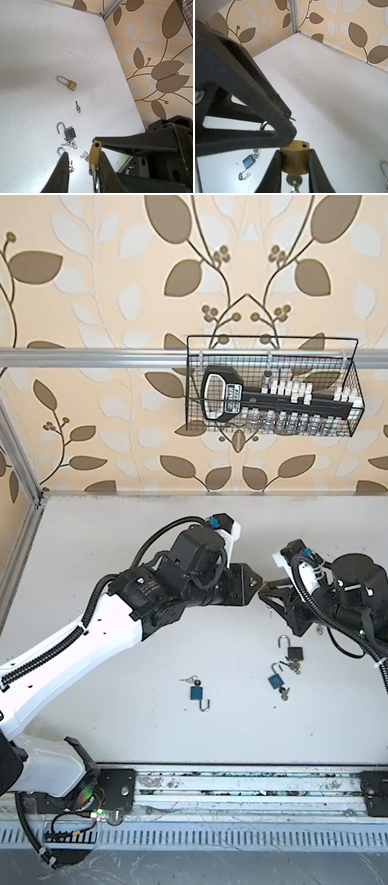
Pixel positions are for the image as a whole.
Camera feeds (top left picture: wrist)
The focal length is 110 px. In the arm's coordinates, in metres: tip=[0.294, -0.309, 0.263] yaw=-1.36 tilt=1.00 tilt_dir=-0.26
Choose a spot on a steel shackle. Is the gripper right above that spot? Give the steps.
Steel shackle: pixel (95, 175)
Spot straight below the gripper: (29, 148)
Error right in the picture ~ 0.013 m
Error up in the picture ~ -0.014 m
Picture right, in the arm's axes = (cos(yaw), sin(yaw)) = (cos(-1.36), sin(-1.36)) = (0.209, -0.978)
Picture up, in the arm's axes = (-sin(yaw), cos(yaw)) = (0.978, 0.209)
Move = error right * picture right + error up * picture up = 0.013 * (0.209, -0.978) + (-0.014) * (0.978, 0.209) = (-0.011, -0.016) m
Target = tip + move = (0.294, -0.309) + (-0.011, -0.016) = (0.283, -0.325) m
Distance to move = sqrt((-0.011)**2 + (-0.016)**2) = 0.019 m
Lined up (within 0.02 m)? 0.019 < 0.02, so yes
